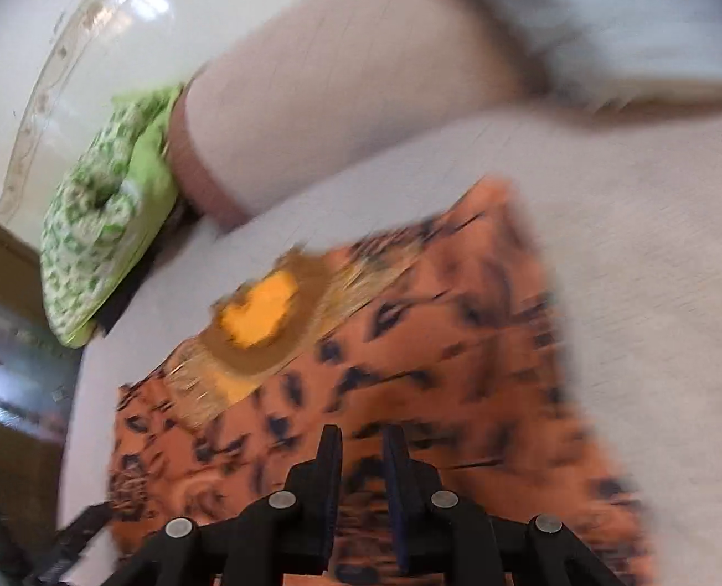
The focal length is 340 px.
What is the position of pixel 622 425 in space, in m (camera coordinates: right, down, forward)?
(0.131, 0.060, 0.122)

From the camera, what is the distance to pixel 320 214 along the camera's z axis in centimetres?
35.3

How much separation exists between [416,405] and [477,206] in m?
0.112

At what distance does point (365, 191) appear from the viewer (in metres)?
0.333

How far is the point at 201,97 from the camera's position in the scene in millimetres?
367

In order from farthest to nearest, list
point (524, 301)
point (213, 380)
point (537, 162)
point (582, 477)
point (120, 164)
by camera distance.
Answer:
1. point (120, 164)
2. point (213, 380)
3. point (537, 162)
4. point (524, 301)
5. point (582, 477)

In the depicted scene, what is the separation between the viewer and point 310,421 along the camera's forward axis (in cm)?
20.2

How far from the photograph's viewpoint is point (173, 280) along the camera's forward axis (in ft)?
1.557

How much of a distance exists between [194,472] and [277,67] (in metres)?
0.426

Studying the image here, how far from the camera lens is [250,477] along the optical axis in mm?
203

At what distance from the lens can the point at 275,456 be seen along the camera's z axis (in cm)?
20.1

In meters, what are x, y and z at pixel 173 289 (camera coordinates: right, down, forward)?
(-0.284, -0.013, 0.460)

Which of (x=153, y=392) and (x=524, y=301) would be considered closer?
(x=524, y=301)

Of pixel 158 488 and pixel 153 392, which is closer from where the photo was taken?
pixel 158 488

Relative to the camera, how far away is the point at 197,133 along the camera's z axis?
38.0 cm

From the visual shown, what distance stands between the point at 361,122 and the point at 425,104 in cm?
7.3

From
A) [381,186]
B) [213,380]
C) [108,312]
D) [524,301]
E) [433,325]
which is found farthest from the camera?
[108,312]

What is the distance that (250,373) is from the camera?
0.260m

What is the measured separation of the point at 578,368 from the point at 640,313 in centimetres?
5.1

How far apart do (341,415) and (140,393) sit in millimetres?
285

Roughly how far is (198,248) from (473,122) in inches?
16.57

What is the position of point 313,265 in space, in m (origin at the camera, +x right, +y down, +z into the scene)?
(-0.038, -0.023, 0.270)

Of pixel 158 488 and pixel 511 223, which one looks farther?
pixel 158 488
